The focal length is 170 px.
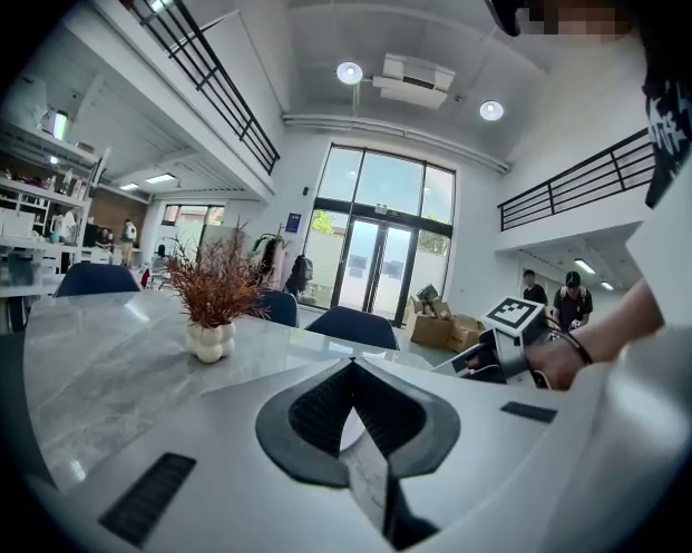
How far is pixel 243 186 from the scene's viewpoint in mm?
2940

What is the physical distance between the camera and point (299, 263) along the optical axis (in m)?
3.181

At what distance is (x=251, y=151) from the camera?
2764mm

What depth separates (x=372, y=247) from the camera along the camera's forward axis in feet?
12.875

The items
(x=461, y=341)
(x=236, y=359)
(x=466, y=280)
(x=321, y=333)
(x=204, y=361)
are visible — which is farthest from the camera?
(x=466, y=280)

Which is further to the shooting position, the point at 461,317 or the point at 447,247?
the point at 447,247

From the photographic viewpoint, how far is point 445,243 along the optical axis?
3865mm

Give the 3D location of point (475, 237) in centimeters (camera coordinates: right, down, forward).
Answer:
(323.8, -98.8, 356.4)

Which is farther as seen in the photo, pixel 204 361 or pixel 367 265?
pixel 367 265

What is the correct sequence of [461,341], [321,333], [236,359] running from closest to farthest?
[236,359] < [321,333] < [461,341]

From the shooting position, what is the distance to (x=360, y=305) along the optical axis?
3915 mm

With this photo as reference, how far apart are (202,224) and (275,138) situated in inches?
124.15

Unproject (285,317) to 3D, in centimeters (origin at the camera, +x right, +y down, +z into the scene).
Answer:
(-26.0, 17.8, 69.6)

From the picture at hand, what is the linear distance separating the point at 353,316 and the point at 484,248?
4550 millimetres

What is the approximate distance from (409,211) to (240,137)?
4.015 m

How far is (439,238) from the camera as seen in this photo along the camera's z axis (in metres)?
3.873

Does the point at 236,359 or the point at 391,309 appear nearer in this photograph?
the point at 236,359

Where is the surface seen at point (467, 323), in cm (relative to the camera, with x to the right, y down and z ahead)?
(238.8, 92.2, 282.9)

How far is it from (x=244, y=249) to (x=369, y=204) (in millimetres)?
3199

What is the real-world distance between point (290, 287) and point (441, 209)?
4.124 metres

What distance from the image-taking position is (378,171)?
12.911 feet

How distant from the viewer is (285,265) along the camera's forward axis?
3.645 meters

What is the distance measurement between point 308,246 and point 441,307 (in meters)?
3.254
